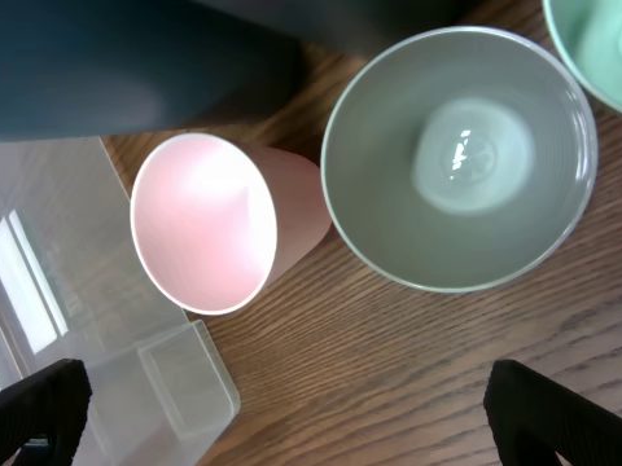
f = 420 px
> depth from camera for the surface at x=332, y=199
approx. 5.5 in
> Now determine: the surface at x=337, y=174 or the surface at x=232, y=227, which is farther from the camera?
the surface at x=232, y=227
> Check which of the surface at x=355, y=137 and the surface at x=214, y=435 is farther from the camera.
the surface at x=214, y=435
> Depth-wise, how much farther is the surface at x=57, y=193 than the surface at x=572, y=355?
approx. 5.4 in
